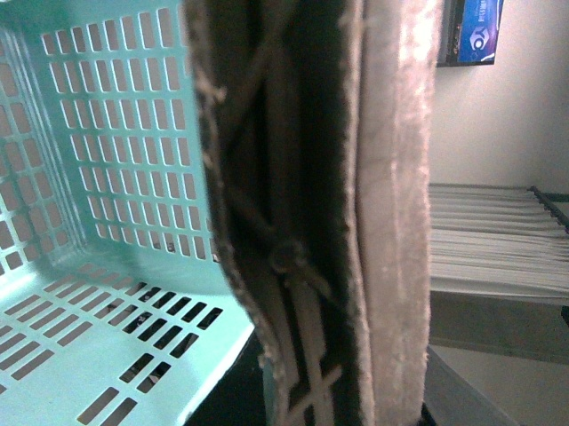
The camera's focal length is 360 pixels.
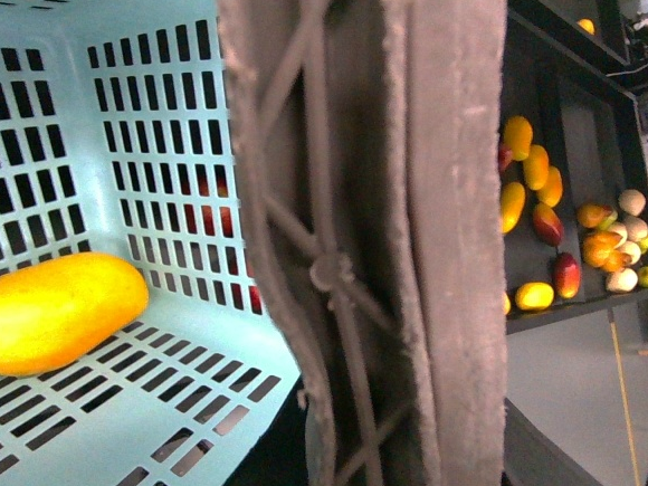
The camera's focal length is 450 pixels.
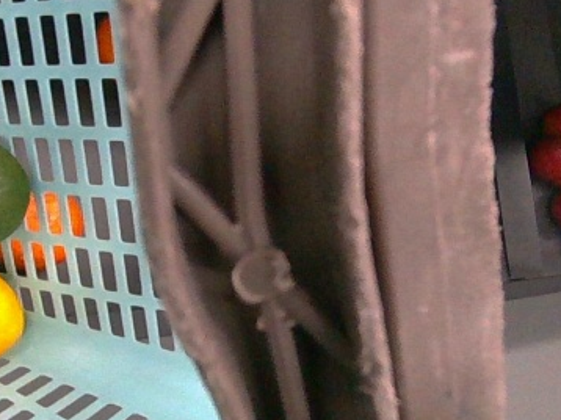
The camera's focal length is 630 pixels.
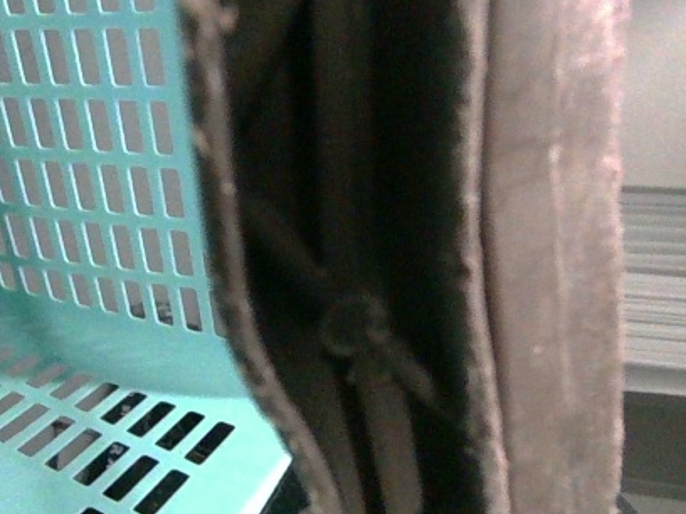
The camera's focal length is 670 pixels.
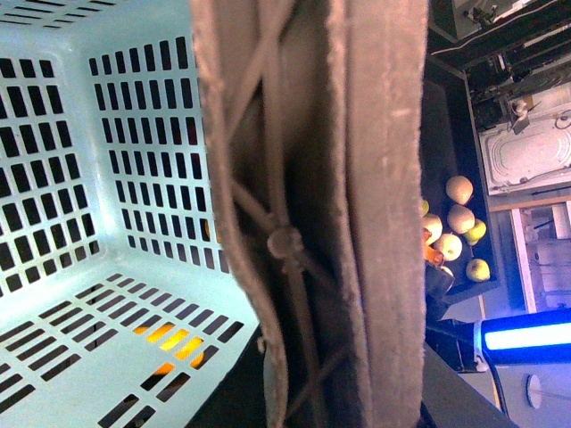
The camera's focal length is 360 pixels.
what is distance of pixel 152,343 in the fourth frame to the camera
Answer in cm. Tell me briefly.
The camera is 30.6 cm from pixel 152,343 in the fourth frame.
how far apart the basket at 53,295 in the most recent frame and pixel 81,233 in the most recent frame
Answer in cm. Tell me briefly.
Close to 5.7 cm.
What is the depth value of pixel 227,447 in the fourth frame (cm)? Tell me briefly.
Pixel 227,447 in the fourth frame sits about 25.8 cm away.
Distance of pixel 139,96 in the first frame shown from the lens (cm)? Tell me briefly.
26.3 cm, roughly.
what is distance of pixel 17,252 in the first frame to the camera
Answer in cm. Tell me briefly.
Its depth is about 30.0 cm.
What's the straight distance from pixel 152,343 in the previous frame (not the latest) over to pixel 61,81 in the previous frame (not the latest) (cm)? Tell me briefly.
I get 12.0 cm.
